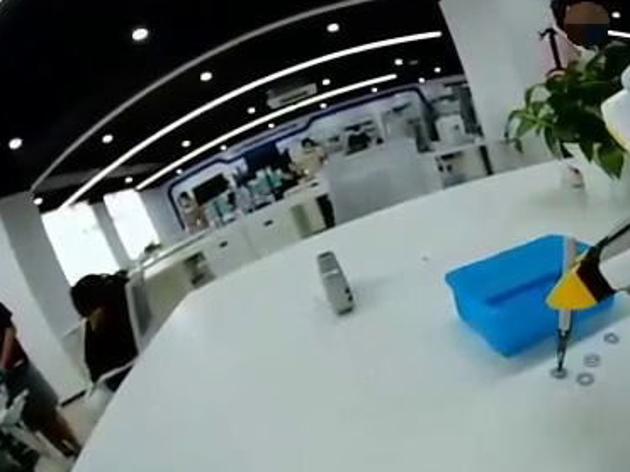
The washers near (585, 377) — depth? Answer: 8.5 inches
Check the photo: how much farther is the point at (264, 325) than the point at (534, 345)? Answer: 12.7 inches
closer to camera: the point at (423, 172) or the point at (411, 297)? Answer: the point at (411, 297)
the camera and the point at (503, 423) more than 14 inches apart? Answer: no
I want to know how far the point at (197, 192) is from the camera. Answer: 209.7 inches
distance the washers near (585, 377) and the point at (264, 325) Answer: 19.6 inches
